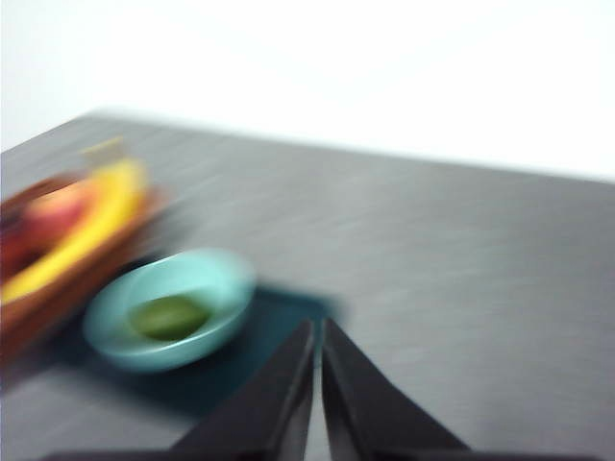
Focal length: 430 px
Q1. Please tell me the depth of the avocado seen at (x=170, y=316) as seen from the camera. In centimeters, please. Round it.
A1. The avocado seen at (x=170, y=316) sits about 38 centimeters away.

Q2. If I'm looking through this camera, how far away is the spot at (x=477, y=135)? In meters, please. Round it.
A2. The camera is 0.68 meters from the spot at (x=477, y=135).

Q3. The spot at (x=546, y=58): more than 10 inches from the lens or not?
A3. yes

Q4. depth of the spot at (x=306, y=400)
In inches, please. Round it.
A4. 4 inches, roughly.

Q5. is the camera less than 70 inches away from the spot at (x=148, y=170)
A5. yes

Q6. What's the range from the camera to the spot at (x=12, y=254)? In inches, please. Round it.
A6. Around 19 inches.

